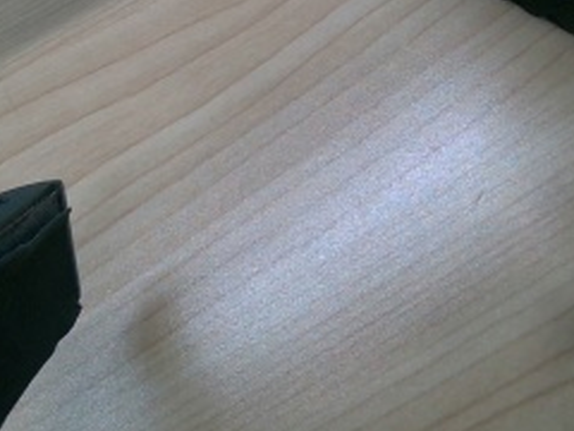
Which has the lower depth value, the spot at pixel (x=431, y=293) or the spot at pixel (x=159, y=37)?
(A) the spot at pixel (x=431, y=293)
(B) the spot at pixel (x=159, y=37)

A

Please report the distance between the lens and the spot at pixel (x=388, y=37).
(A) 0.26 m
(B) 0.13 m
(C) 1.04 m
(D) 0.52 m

B

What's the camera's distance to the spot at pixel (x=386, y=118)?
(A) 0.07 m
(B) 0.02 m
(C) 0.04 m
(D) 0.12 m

D

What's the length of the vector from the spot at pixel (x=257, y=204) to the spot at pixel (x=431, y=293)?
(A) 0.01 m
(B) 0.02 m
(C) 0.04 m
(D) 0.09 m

C

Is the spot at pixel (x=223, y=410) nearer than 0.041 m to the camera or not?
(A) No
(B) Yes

A

